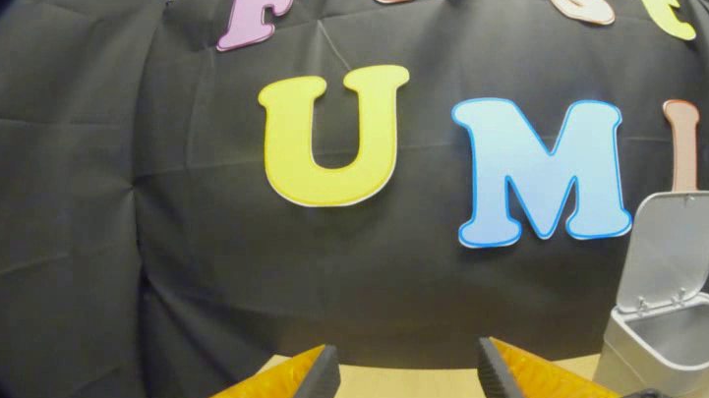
### How much is the distance from pixel [607, 237] to pixel [164, 148]?
[1] 1140 mm
[2] 2131 mm
[3] 3983 mm
1

### Which is closer: pixel [164, 148], pixel [607, 237]?
[1] pixel [164, 148]
[2] pixel [607, 237]
2

### Distance between pixel [622, 350] and pixel [301, 199] please
[1] 654 mm
[2] 1086 mm
[3] 1802 mm
1

### I want to know how far pixel [622, 350] is from the camera.
[1] 135 mm
[2] 246 mm
2

### Taking 300 mm as the threshold, is pixel [301, 199] beyond it from the camera?
[1] Yes
[2] No
1

### how far away is pixel [258, 39] from pixel [245, 334]
[1] 878 mm
[2] 1832 mm
[3] 202 mm
[4] 421 mm
1

